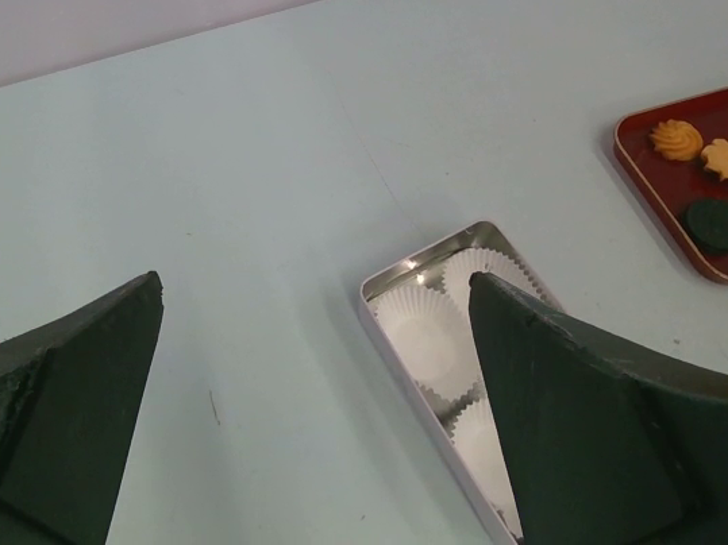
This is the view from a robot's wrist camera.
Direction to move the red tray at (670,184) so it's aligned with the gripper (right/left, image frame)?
Left.

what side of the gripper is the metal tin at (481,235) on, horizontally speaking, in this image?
Right.

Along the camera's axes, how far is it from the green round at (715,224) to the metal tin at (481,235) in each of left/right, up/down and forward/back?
Left by 19.0 cm, down by 0.8 cm, back by 2.2 cm.

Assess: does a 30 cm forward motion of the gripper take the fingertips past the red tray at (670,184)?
Yes.

